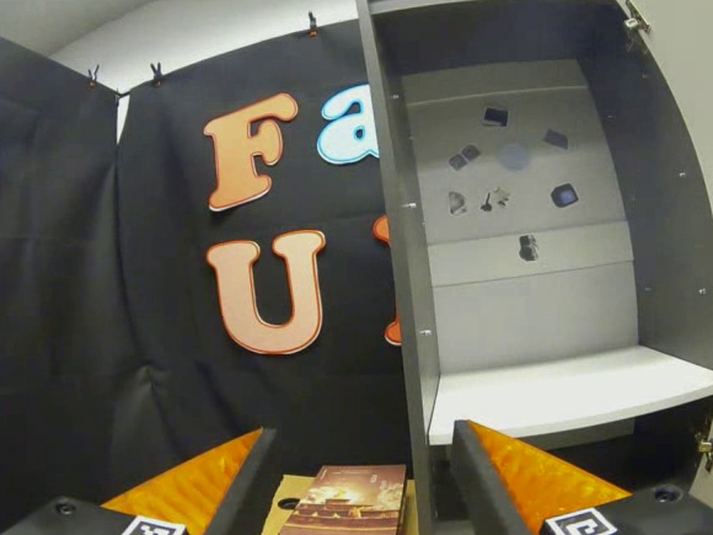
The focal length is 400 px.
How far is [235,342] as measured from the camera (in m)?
0.88

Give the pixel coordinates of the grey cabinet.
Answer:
[423,295]

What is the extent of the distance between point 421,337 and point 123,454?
87.6 cm

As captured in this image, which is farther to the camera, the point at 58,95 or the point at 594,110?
the point at 58,95

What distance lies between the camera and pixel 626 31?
359mm

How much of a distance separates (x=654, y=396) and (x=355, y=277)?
60.4 cm

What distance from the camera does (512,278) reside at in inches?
23.21

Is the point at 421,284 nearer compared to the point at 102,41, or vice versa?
the point at 421,284

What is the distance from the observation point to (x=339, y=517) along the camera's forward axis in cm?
50.5

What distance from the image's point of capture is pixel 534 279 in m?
0.58

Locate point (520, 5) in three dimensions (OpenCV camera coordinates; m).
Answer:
(0.228, -0.408, 0.392)

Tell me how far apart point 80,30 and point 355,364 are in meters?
2.60

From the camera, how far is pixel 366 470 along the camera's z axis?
0.67 m

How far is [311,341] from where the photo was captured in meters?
0.83

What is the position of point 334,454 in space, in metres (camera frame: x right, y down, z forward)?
(-0.051, 0.498, 0.826)

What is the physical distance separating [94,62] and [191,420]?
6.644 ft

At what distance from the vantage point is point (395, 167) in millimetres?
380

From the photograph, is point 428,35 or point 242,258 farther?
point 242,258
